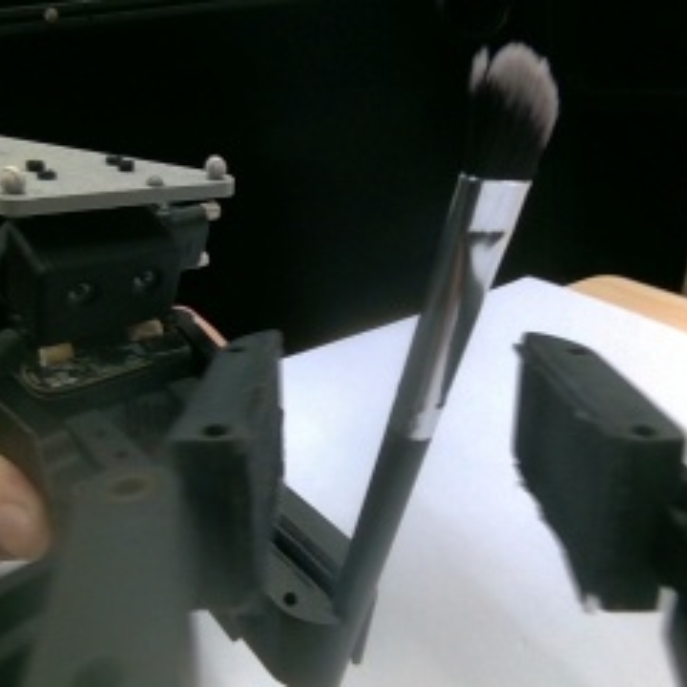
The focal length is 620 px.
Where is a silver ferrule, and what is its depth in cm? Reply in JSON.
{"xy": [488, 201], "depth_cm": 7.8}
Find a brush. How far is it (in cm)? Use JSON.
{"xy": [513, 87], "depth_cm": 7.4}
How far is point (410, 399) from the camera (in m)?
0.092
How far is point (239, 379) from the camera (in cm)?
8.8
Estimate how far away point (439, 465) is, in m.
0.373
